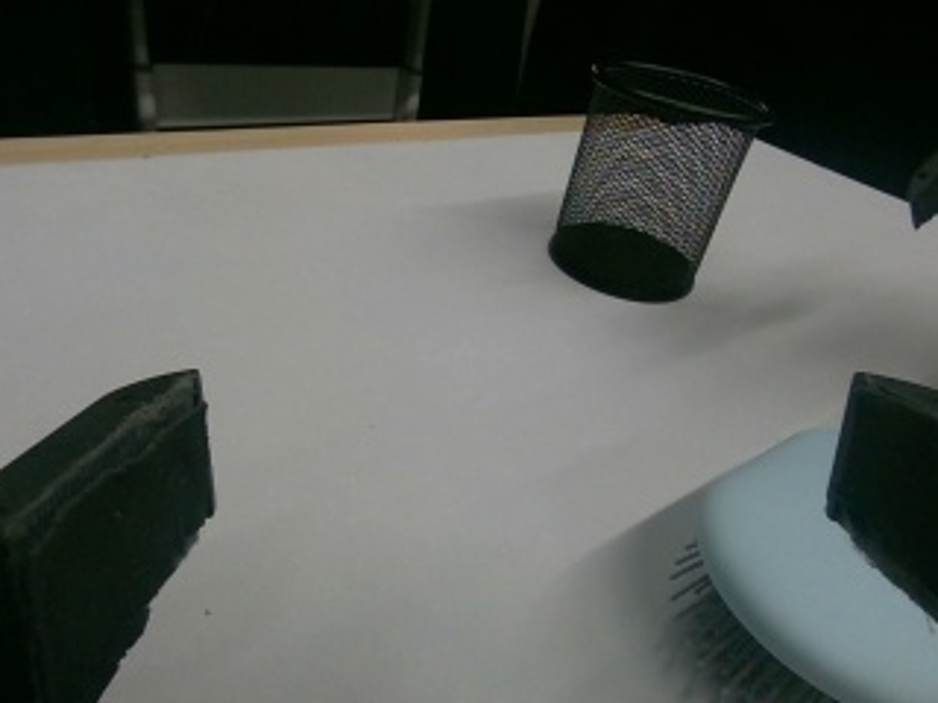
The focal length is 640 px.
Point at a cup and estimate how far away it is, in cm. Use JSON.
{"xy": [672, 124], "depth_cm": 28.1}
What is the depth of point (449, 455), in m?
0.220
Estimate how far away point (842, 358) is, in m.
0.325
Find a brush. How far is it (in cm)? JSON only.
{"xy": [798, 628], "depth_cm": 13.6}
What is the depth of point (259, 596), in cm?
16.6
